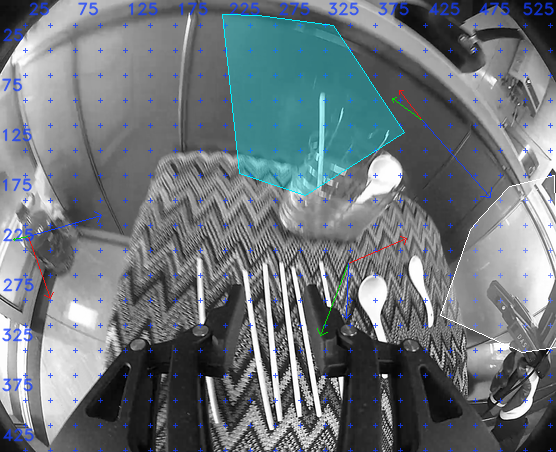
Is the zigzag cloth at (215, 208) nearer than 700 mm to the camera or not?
yes
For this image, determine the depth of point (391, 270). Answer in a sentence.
Looking through the camera, point (391, 270) is about 319 mm away.
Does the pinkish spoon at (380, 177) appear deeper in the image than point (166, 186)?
no
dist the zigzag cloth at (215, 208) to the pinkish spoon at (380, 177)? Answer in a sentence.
The distance from the zigzag cloth at (215, 208) to the pinkish spoon at (380, 177) is 224 mm.
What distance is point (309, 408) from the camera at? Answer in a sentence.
Point (309, 408) lies at roughly 177 mm from the camera.
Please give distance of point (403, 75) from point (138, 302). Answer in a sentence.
Point (138, 302) lies at a distance from point (403, 75) of about 497 mm.
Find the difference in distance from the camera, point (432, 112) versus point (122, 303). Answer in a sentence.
The depth gap between point (122, 303) and the farther point (432, 112) is 86 mm.
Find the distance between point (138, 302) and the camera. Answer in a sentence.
Along the camera's viewing axis, point (138, 302) is 196 mm out.
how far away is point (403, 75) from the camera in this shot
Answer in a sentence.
The scene depth at point (403, 75) is 230 mm.
